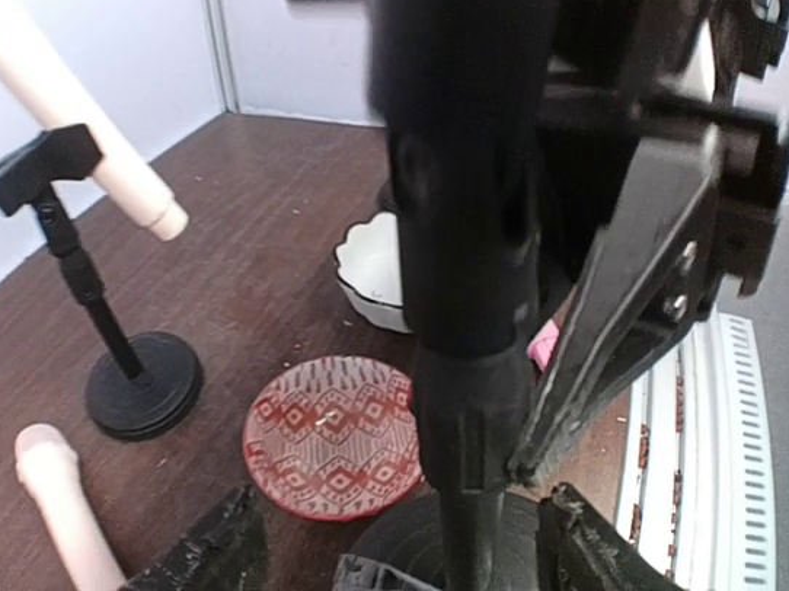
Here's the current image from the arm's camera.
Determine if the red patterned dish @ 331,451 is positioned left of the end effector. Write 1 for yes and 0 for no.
1
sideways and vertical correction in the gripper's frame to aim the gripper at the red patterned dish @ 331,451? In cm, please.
4.9 cm to the left, 16.8 cm down.
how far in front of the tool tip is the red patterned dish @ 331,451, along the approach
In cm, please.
17.2 cm.
